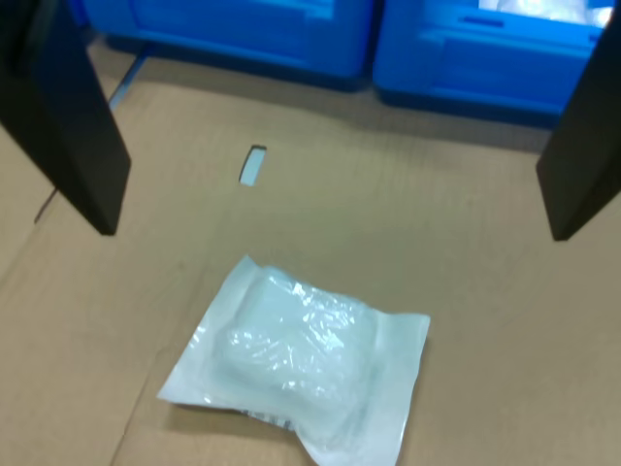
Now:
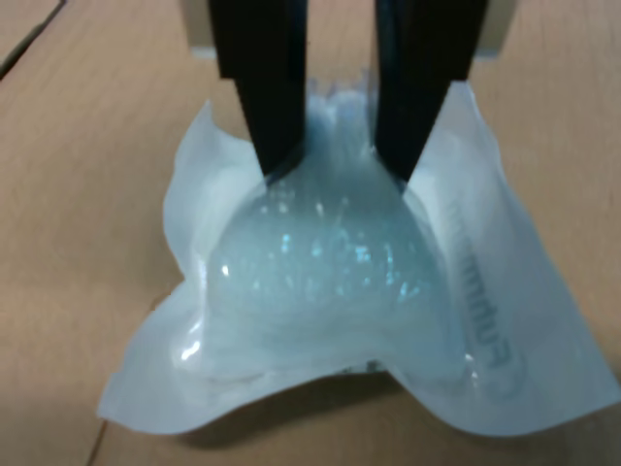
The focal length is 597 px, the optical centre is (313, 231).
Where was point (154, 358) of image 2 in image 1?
[161, 391]
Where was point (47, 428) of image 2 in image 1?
[99, 421]
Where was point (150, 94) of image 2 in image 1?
[158, 212]
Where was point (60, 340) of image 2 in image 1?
[104, 372]
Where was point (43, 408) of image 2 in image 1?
[96, 410]
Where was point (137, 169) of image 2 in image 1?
[148, 266]
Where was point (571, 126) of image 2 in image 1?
[404, 265]
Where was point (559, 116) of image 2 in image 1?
[398, 258]
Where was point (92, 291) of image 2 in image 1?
[122, 345]
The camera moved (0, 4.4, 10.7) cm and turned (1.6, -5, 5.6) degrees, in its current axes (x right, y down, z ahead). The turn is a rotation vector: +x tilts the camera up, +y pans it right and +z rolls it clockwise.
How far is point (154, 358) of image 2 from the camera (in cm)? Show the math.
Same point in image 1: (161, 391)
Lens distortion: small
Without the rotation = (161, 391) rotated by (-1.6, 5, -5.6) degrees = (231, 418)
Disparity in x = 231 − 154 = 77 px
Pixels from centre = 231 − 313 = -82 px
Depth = (focal length × move right − pixels from centre × move ahead) / disparity = (597 × 0 − (-82) × 10.7) / 77 = (0 − (-877.4)) / 77 = 877.4 / 77 = 11.4 cm
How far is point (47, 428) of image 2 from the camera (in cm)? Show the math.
Same point in image 1: (99, 421)
Lens distortion: small
Without the rotation = (99, 421) rotated by (-1.6, 5, -5.6) degrees = (174, 452)
Disparity in x = 174 − 47 = 127 px
Pixels from centre = 174 − 313 = -139 px
Depth = (focal length × move right − pixels from centre × move ahead) / disparity = (597 × 0 − (-139) × 10.7) / 127 = (0 − (-1487.3)) / 127 = 1487.3 / 127 = 11.7 cm
